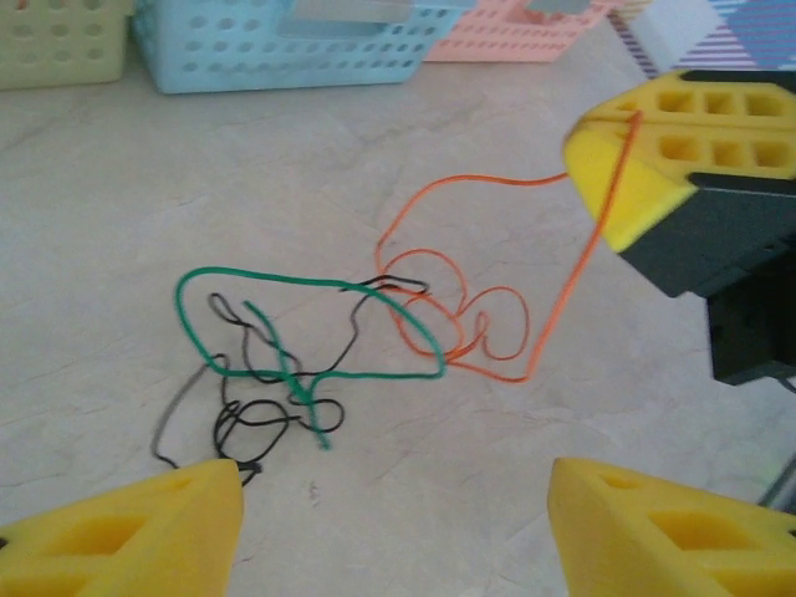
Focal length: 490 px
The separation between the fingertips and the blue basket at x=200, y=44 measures 10.2in.
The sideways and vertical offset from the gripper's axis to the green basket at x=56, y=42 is 6.3in left and 3.2in up.
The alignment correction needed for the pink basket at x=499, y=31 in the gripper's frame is 3.6in right and 3.8in up.
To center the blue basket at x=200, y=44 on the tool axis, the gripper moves 4.0in left and 3.2in up.
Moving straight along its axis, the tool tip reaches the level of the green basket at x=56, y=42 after 7.6in.
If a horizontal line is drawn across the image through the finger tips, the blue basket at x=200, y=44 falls above it.
